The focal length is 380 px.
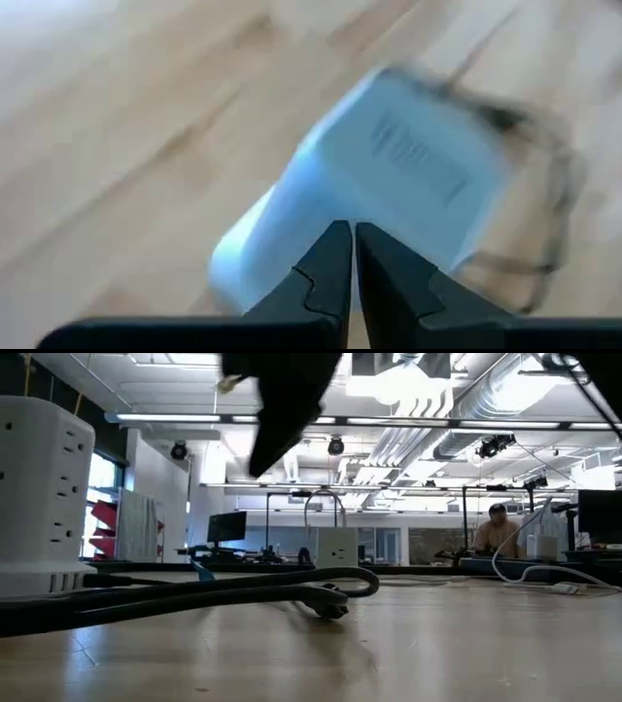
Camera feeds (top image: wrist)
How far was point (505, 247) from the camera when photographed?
305mm

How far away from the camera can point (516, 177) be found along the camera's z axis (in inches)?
13.46

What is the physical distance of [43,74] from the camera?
0.837ft

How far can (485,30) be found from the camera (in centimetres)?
42.7

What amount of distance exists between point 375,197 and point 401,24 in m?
0.328

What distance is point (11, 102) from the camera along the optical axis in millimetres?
241

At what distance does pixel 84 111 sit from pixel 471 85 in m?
0.339

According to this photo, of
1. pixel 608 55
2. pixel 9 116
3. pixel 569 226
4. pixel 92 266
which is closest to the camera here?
pixel 92 266

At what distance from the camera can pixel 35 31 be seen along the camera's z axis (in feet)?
0.873

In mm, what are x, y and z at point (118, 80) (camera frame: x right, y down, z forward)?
(-136, -67, 269)

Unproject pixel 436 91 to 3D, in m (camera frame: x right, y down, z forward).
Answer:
(0.119, -0.079, 0.359)

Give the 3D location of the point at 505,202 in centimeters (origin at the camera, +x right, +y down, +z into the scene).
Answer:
(16.8, 2.5, 32.5)

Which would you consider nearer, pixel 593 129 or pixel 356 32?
pixel 356 32

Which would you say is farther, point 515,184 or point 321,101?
point 515,184

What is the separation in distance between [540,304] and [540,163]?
137 mm

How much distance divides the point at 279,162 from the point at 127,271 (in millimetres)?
119

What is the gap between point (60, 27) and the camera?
0.896 ft

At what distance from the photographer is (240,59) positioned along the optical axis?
1.009ft

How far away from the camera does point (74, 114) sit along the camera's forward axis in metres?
0.250

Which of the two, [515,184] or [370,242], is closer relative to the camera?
[370,242]

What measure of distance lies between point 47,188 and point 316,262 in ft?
0.713

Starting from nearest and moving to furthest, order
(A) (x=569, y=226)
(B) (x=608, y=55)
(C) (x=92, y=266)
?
(C) (x=92, y=266) < (A) (x=569, y=226) < (B) (x=608, y=55)

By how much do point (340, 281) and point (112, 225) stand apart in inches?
7.98
